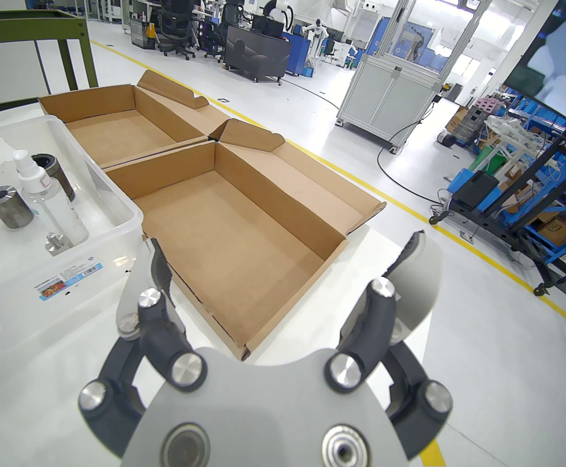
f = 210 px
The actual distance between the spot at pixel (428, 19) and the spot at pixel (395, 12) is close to 0.89 meters.
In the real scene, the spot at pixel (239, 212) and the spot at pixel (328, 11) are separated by 6.81 meters, point to point.
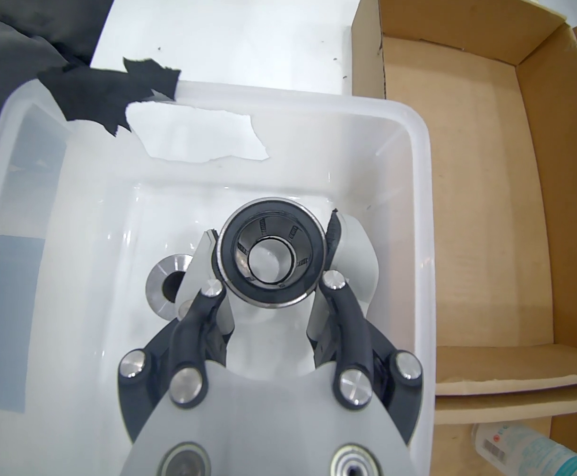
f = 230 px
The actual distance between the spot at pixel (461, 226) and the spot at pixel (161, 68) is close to 0.24 meters.
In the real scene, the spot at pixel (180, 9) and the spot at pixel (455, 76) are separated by 0.30 meters, point to point.
